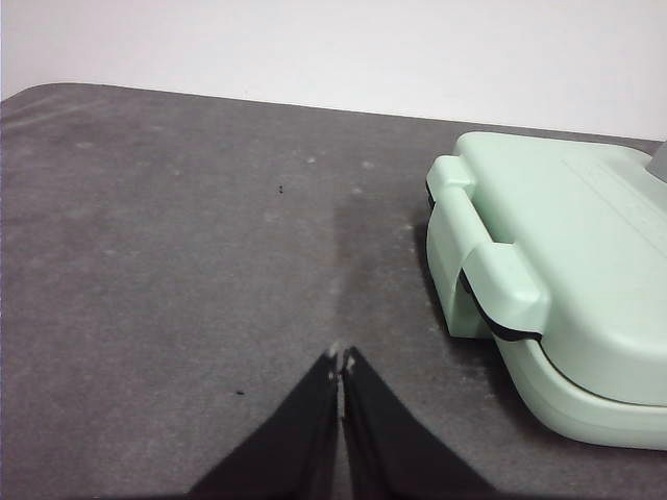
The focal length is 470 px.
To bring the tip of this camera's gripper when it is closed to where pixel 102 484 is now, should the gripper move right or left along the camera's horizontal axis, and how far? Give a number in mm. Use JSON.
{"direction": "left", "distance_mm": 105}

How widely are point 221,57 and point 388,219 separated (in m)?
0.39

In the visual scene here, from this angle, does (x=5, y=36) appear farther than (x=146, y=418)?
Yes

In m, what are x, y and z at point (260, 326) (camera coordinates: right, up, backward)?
(-0.051, -0.048, -0.299)

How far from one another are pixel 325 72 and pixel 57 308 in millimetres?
502

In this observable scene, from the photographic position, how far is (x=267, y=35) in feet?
2.11

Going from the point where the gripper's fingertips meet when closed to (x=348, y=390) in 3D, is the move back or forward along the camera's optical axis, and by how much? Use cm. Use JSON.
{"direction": "back", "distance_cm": 2.3}

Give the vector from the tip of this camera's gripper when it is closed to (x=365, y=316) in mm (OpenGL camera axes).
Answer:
(15, -15, -195)

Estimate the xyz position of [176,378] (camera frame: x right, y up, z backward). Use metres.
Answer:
(-0.089, -0.070, -0.258)

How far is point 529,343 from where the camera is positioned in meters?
0.23

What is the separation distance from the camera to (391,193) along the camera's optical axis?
48.2 centimetres

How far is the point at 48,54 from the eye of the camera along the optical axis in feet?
2.11

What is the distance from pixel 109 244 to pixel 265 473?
33.0 centimetres

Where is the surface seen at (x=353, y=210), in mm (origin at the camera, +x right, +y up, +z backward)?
(12, 37, -441)

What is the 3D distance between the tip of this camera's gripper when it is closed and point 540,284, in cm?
14.0

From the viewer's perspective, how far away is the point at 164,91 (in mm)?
680

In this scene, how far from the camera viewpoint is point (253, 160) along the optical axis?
1.677 feet

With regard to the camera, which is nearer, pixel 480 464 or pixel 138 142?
pixel 480 464

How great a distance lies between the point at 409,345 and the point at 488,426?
67 mm

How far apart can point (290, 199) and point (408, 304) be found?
6.77 inches

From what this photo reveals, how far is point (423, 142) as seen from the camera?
0.62m

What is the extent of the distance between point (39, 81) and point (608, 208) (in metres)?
0.72

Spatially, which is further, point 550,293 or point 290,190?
point 290,190

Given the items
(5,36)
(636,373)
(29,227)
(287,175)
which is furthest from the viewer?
(5,36)

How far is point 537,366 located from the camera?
0.725ft

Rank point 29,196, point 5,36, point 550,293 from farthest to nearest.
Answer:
1. point 5,36
2. point 29,196
3. point 550,293

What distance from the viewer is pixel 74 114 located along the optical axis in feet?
1.89
